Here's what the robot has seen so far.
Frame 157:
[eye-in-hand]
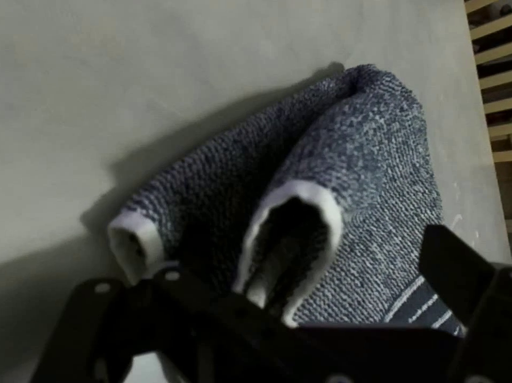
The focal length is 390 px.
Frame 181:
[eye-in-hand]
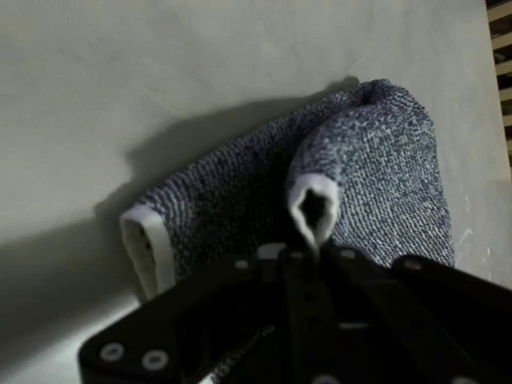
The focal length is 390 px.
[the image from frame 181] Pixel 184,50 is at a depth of 17.2 cm.
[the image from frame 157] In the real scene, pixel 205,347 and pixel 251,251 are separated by 5.1 cm, point to point.
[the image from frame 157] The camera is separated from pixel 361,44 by 31.4 cm.
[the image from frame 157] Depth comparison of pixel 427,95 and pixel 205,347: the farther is pixel 427,95.
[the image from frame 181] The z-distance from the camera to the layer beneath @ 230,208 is 16.7 cm.
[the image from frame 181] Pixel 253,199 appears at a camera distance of 17.5 cm.
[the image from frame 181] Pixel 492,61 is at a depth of 62.3 cm.
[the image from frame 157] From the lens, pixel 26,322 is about 11.5 cm away.
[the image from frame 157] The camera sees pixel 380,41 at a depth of 34.4 cm.
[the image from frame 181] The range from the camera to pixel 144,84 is 15.6 cm.
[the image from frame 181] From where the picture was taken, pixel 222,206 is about 16.4 cm away.
